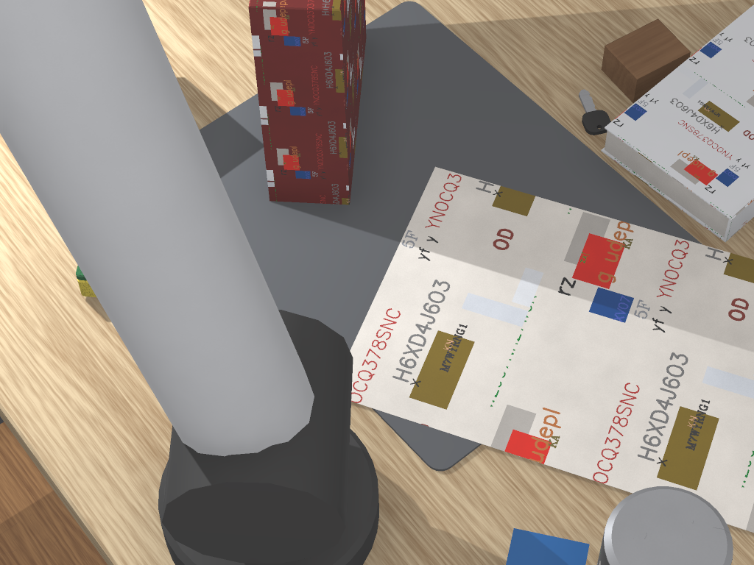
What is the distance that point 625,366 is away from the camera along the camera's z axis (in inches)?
46.07

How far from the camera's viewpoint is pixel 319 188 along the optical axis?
4.060 feet

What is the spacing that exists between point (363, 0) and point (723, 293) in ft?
1.141

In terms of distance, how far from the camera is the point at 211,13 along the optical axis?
1.366 m

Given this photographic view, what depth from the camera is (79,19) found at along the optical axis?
2.251 ft

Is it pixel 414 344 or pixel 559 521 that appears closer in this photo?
pixel 559 521

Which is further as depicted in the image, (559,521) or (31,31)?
(559,521)

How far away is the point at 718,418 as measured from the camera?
3.759 feet

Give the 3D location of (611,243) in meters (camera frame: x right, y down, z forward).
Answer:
(0.169, -0.028, 1.229)

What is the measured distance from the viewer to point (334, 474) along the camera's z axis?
38.75 inches

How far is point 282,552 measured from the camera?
1024 millimetres

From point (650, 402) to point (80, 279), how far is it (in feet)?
1.318

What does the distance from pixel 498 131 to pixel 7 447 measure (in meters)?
0.835

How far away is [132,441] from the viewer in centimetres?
114.6

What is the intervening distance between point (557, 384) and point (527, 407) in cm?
2.7

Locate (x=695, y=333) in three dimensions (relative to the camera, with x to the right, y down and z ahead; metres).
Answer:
(0.221, 0.035, 1.184)

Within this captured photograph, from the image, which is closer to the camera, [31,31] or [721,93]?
[31,31]
